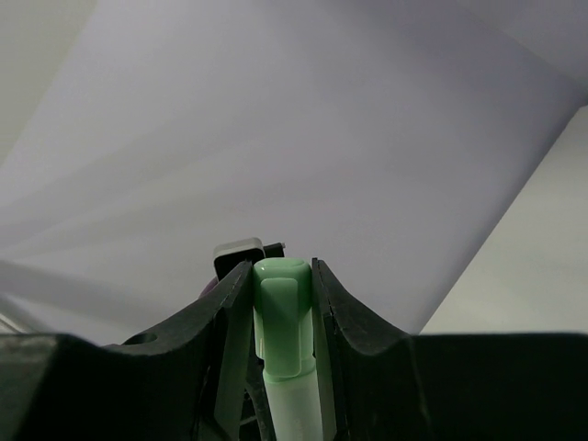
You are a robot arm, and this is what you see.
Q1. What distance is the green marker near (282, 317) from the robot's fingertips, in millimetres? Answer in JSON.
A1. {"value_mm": 19}

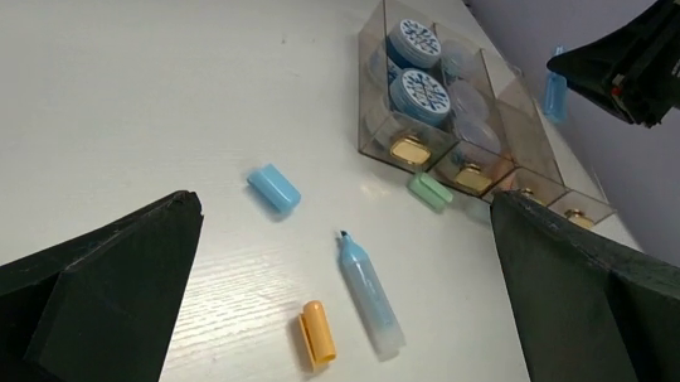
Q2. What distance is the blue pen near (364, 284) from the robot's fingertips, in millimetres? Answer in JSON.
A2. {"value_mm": 254}

